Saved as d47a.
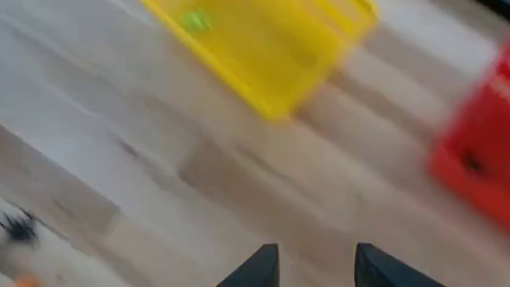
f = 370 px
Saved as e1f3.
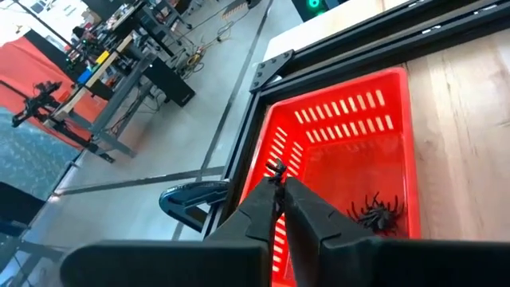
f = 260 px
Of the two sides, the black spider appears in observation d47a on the left.
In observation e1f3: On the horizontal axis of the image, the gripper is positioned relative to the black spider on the left.
